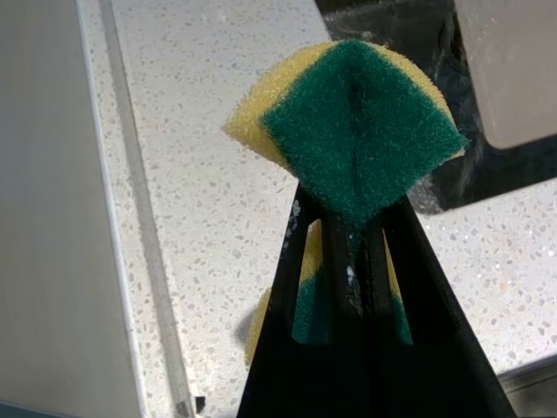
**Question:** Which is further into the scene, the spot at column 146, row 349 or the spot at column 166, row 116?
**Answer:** The spot at column 166, row 116.

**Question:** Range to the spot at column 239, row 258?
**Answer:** Approx. 33.0 cm.

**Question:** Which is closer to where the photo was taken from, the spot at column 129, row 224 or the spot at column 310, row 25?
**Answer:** The spot at column 129, row 224.

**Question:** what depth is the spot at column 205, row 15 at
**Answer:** Approx. 42.8 cm.

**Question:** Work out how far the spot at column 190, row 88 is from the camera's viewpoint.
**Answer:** Approx. 39.4 cm.

